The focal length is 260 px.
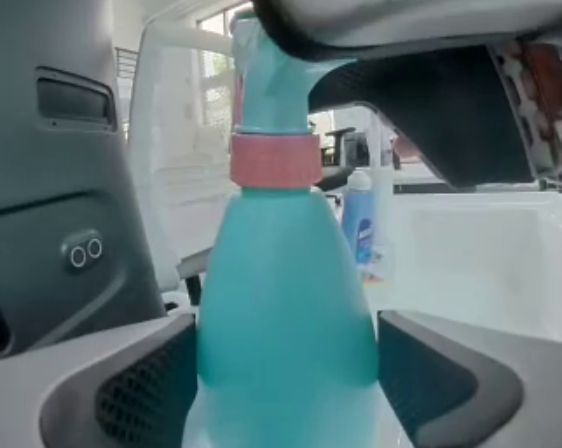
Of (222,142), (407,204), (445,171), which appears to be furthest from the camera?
(222,142)

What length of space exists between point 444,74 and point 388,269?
0.27 meters

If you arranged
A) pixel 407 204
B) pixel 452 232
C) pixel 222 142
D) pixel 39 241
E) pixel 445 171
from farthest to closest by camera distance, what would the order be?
pixel 222 142 > pixel 407 204 > pixel 452 232 > pixel 39 241 > pixel 445 171

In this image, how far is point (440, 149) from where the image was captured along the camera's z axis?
0.10 metres

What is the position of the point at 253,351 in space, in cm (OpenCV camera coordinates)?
(-0.9, 4.5, 9.0)

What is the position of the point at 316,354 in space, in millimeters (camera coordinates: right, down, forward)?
(13, 47, 91)

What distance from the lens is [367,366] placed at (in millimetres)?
103

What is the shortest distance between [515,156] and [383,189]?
0.873 feet

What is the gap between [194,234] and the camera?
0.57 metres

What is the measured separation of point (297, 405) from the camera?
9.2 cm

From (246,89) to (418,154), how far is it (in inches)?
3.08

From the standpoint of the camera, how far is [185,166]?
0.57m

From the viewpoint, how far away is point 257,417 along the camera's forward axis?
0.310 feet

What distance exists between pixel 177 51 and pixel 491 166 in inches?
21.52

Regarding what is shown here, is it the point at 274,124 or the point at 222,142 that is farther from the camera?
the point at 222,142

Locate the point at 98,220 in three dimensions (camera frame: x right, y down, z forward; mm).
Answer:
(-206, 0, 264)

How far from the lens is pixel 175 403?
0.09 m

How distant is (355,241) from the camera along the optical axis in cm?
30.7

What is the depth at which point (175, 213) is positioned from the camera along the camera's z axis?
55.0 cm

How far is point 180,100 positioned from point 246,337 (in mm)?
541

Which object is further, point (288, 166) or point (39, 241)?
point (39, 241)

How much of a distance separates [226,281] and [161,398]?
0.05m

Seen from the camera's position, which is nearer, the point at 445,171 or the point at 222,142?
the point at 445,171
